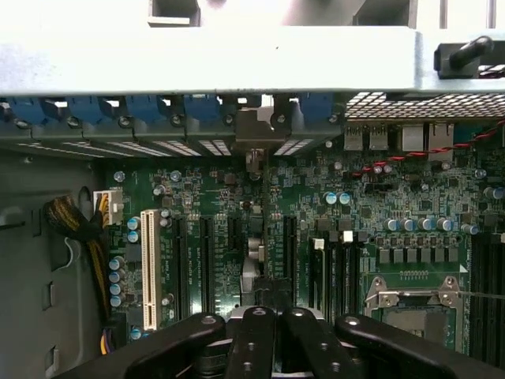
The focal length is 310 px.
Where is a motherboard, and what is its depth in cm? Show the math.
Location: (325, 234)
Edge pixels: (109, 235), (471, 249)
Size in the image = √((471 - 109)² + (249 - 235)²) = 362 px
Actual size ≈ 27.5 cm
Distance from the camera = focal length × actual size / size in the image = 310 × 27.5 / 362 = 23.5 cm
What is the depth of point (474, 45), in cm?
7.5
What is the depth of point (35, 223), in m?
0.164
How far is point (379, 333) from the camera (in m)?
0.093
